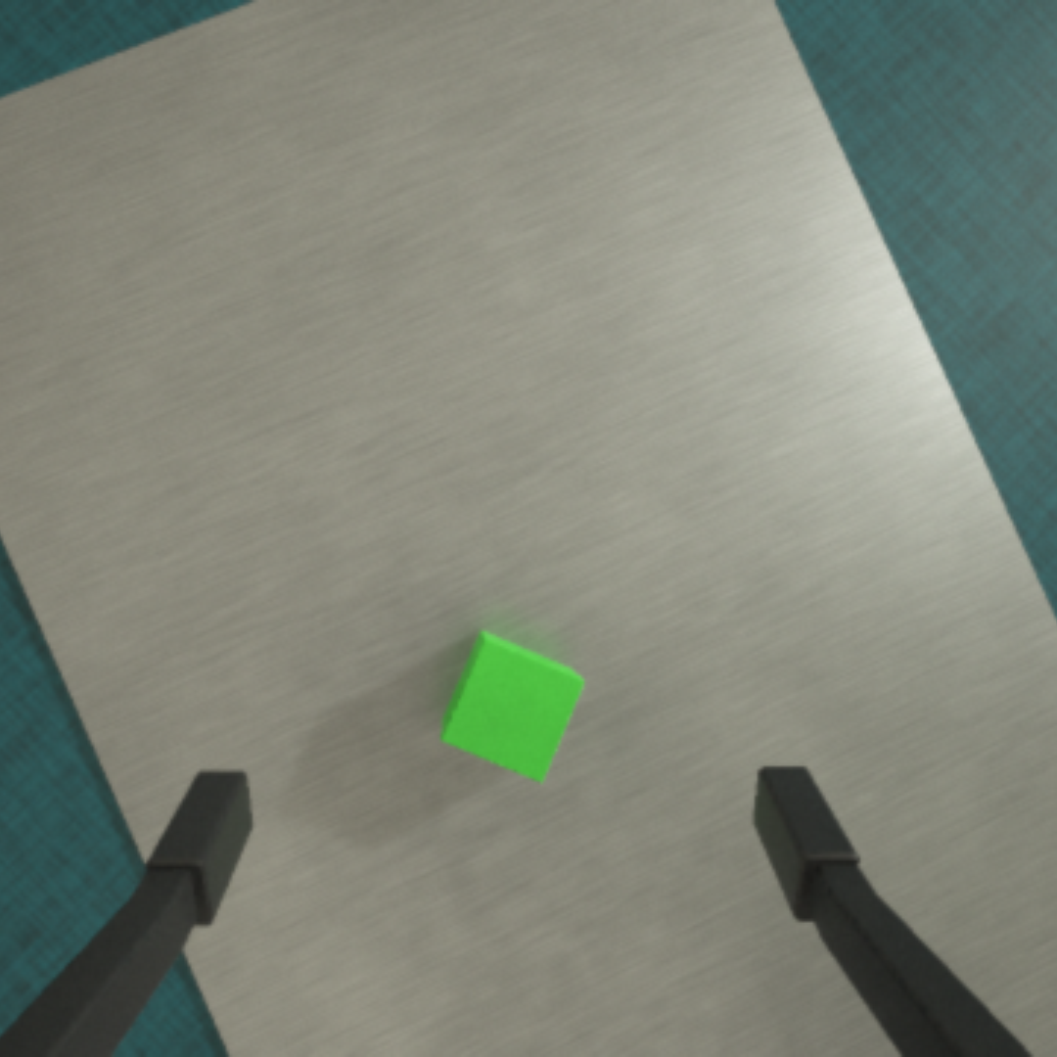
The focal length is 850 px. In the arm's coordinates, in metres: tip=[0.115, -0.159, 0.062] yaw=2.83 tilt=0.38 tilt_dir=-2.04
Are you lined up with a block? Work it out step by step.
Block: pixel (512, 706)
Going straight down, the gripper lands at: (481, 705)
Gap right in the image ≈ 0.009 m
Gap up in the image ≈ 0.000 m
Image right, in the arm's axes = (cos(yaw), sin(yaw)) = (cos(2.83), sin(2.83)) = (-0.952, 0.307)
Image up, in the arm's axes = (-sin(yaw), cos(yaw)) = (-0.307, -0.952)
Move = gap right × image right + gap up × image up = 0.009 × (-0.952, 0.307) + 0.000 × (-0.307, -0.952) = (-0.009, 0.003) m
Target = tip + move = (0.115, -0.159) + (-0.009, 0.003) = (0.106, -0.156) m
Distance to move = √((-0.009)² + 0.003²) = 0.009 m
Lined up (within 0.02 m)? 0.009 < 0.02, so yes
